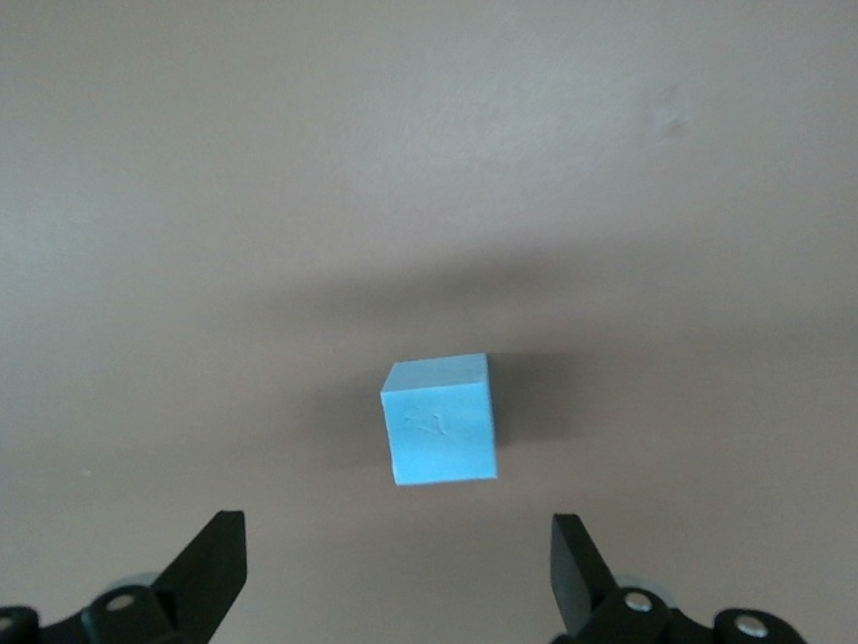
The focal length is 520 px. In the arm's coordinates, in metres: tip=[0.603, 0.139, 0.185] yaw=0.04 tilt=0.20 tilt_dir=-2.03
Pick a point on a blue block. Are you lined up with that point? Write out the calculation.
Blue block: at (441, 420)
Spot straight below the gripper: (445, 343)
Gap right in the image ≈ 0.002 m
Gap up in the image ≈ -0.028 m
Image right, in the arm's axes = (cos(yaw), sin(yaw)) = (cos(0.04), sin(0.04)) = (0.999, 0.040)
Image up, in the arm's axes = (-sin(yaw), cos(yaw)) = (-0.040, 0.999)
Move = gap right * image right + gap up * image up = 0.002 * (0.999, 0.040) + (-0.028) * (-0.040, 0.999) = (0.003, -0.028) m
Goal = tip + move = (0.603, 0.139) + (0.003, -0.028) = (0.606, 0.111) m
Distance to move = sqrt(0.003^2 + (-0.028)^2) = 0.028 m
Lined up (within 0.02 m)? 0.028 >= 0.02, so no
